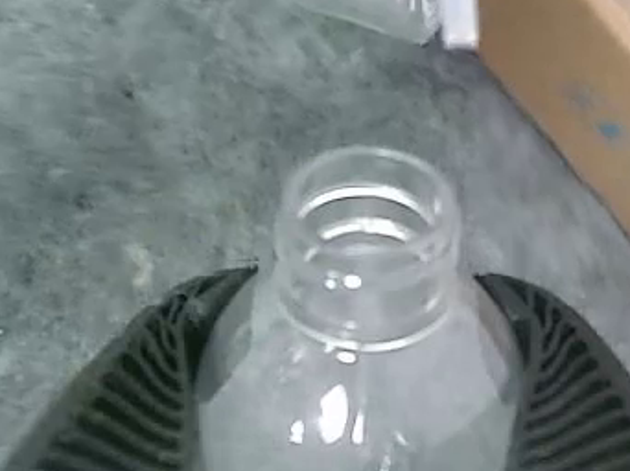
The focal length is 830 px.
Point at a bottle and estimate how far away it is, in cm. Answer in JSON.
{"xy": [360, 387], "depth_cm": 10.9}
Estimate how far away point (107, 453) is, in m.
0.090
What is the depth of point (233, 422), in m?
0.106
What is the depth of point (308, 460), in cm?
10.7
